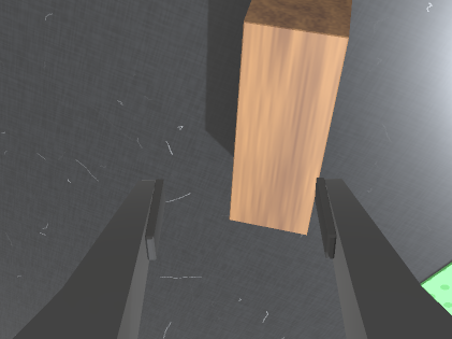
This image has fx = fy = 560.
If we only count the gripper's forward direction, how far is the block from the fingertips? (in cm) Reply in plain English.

That'd be 8.6 centimeters.

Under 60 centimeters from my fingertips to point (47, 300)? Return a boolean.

True

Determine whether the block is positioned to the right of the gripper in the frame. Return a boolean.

True

